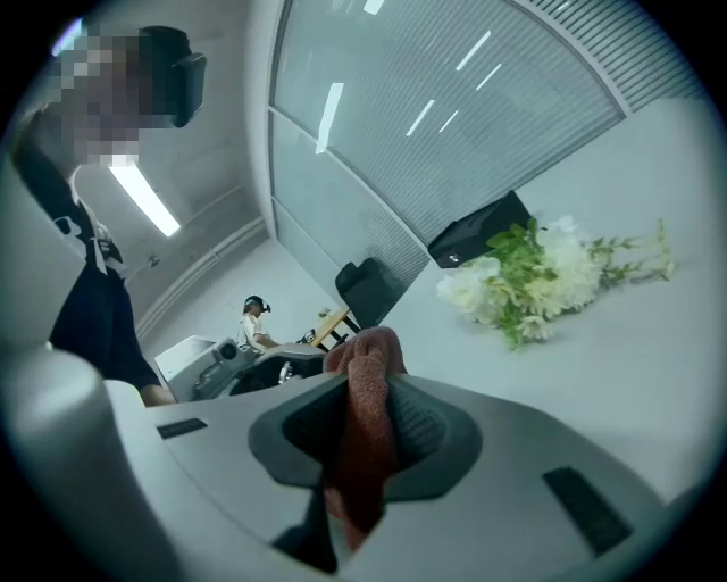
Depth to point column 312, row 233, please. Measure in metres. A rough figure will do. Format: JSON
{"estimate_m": 1.83}
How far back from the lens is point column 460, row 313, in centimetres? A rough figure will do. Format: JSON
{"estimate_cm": 26}
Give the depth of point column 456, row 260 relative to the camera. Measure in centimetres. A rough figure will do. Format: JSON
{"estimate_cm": 38}
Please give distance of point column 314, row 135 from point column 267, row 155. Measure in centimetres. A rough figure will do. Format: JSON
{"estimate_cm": 78}
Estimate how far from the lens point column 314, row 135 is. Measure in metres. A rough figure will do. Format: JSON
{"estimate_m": 0.89}
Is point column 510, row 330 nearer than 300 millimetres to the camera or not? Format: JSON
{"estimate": true}
